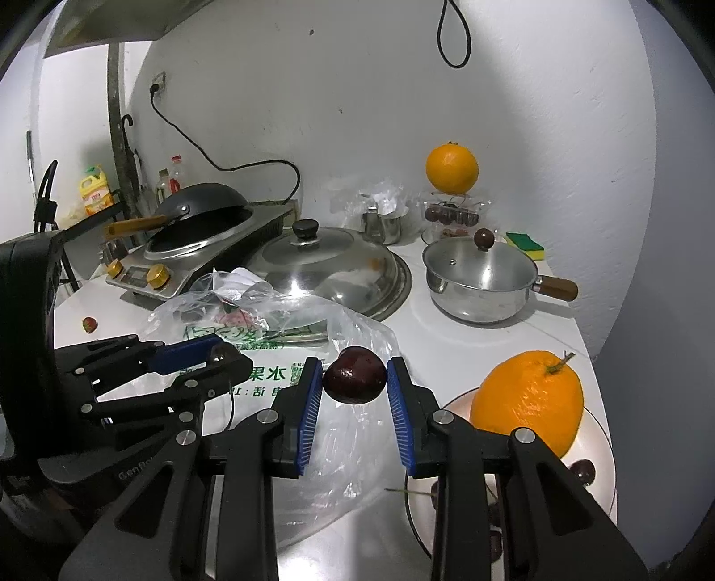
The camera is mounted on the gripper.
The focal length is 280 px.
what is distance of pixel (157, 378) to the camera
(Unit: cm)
From the lens, pixel (157, 378) is about 24.4 cm away.
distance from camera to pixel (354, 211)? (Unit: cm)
Seen from the camera, pixel (354, 211) lies at a depth of 53.9 cm.
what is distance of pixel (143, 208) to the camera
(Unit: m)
From where the picture was taken, pixel (143, 208) is about 0.890 m away.
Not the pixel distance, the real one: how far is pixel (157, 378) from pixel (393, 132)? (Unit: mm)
From pixel (157, 378) to pixel (393, 132) it is 624 mm.
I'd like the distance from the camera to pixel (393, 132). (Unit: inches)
Pixel (393, 132) is at a depth of 21.1 in.
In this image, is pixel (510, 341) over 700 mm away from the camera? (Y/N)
N
